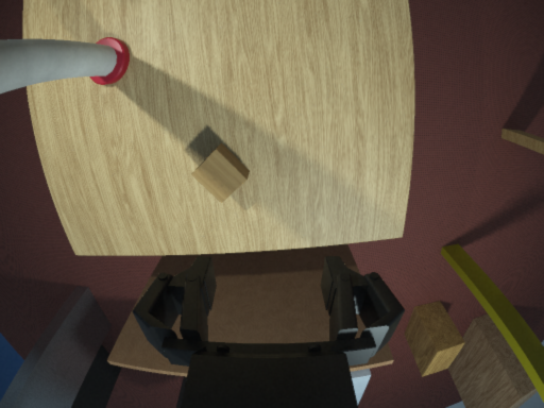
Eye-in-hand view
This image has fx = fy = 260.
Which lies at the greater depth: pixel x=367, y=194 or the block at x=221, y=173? pixel x=367, y=194
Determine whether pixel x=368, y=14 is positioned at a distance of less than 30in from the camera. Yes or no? yes
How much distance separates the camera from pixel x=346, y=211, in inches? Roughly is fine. 19in
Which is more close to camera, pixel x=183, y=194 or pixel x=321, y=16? pixel x=321, y=16
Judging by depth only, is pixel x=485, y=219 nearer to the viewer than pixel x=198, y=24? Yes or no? no
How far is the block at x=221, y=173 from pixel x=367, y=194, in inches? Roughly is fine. 11in
